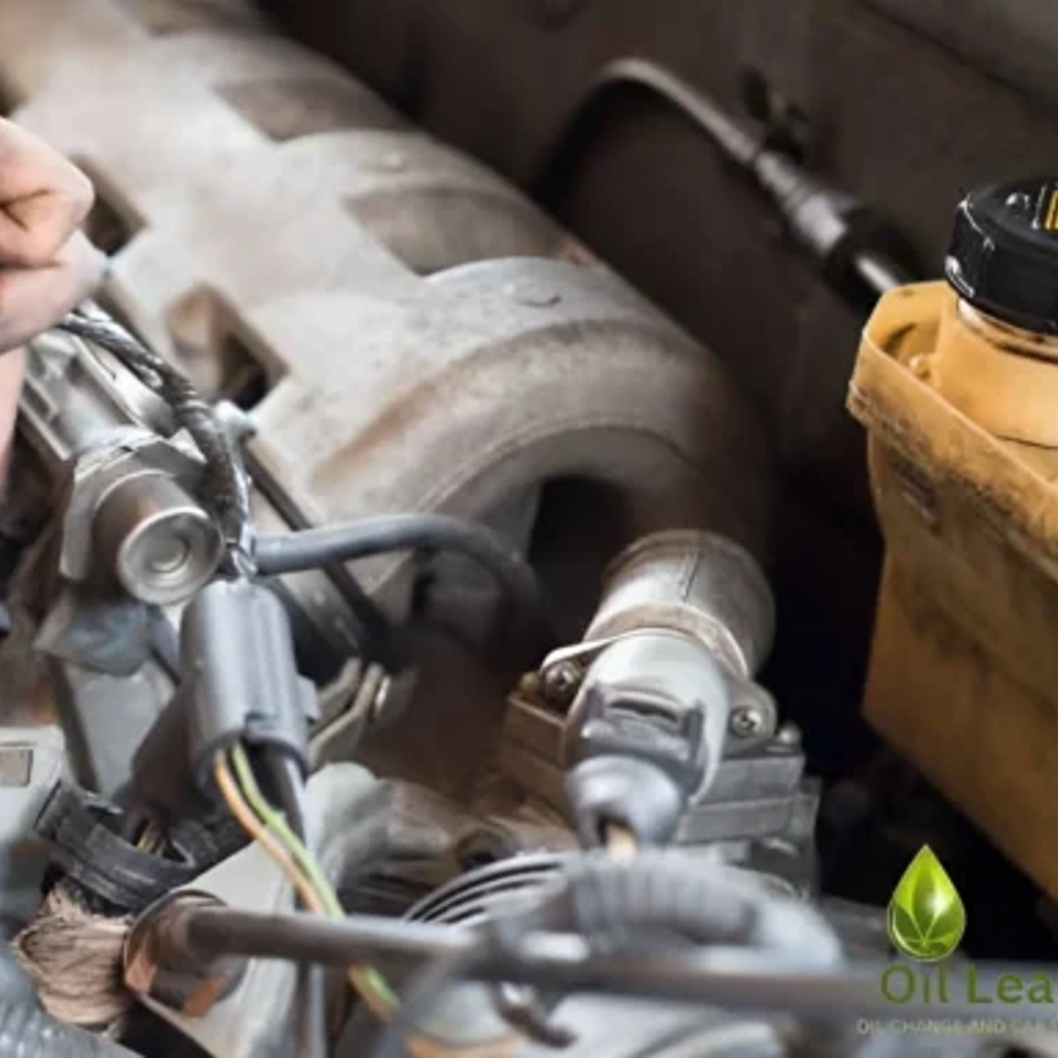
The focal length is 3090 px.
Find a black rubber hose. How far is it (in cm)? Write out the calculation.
Position in the image: (417, 541)
Edge pixels: (263, 538), (544, 588)
Apparent size = sqrt((544 - 263)**2 + (588 - 538)**2) = 285 px
Physical size ~ 7.2 cm
Distance = focal length * physical size / apparent size = 3090 * 7.2 / 285 = 78.1 cm
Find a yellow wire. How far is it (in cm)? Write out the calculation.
Position in the image: (296, 869)
Edge pixels: (230, 753), (389, 1015)
Apparent size = sqrt((389 - 230)**2 + (1015 - 753)**2) = 306 px
Physical size ~ 6.1 cm
Distance = focal length * physical size / apparent size = 3090 * 6.1 / 306 = 61.6 cm
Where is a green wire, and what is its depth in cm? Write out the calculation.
Position in the image: (304, 863)
Edge pixels: (230, 748), (392, 1004)
Apparent size = sqrt((392 - 230)**2 + (1004 - 748)**2) = 303 px
Physical size ~ 5.7 cm
Distance = focal length * physical size / apparent size = 3090 * 5.7 / 303 = 58.1 cm
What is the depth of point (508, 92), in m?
1.042
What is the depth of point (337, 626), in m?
0.804
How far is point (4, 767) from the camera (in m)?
0.733
